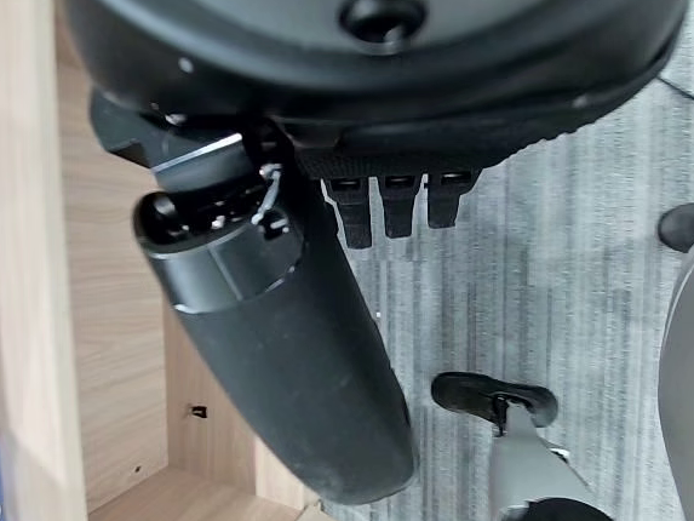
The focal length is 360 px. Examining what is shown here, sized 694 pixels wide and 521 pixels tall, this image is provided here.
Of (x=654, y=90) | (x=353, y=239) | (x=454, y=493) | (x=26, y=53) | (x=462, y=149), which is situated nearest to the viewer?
(x=462, y=149)

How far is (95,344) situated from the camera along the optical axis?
60.7 centimetres

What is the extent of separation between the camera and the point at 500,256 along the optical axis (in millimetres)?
590

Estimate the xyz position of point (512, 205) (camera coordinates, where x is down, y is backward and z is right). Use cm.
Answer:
(-8.7, -58.2, 26.2)

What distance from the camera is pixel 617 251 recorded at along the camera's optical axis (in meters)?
0.532

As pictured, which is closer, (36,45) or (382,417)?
(382,417)

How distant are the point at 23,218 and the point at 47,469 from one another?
0.705ft

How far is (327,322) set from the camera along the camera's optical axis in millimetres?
65

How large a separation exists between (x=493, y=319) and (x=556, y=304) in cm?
9.4

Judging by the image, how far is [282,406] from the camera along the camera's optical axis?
0.216 ft

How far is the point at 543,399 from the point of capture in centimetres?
55.8

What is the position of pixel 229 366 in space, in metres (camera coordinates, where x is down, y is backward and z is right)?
(0.018, -0.063, -0.020)

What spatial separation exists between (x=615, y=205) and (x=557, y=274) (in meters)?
0.125

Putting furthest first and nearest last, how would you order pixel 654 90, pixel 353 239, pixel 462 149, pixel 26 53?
pixel 654 90 > pixel 26 53 > pixel 353 239 > pixel 462 149

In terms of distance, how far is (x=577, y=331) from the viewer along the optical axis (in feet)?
1.813

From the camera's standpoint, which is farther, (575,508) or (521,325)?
(521,325)

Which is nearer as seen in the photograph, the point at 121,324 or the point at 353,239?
the point at 353,239

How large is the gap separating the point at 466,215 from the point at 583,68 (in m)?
0.588

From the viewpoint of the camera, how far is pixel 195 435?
717 mm

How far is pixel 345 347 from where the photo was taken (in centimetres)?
6.8

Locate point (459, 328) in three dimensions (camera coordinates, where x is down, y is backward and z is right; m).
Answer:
(0.116, -0.618, 0.189)

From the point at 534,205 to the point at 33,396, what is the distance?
2.125ft
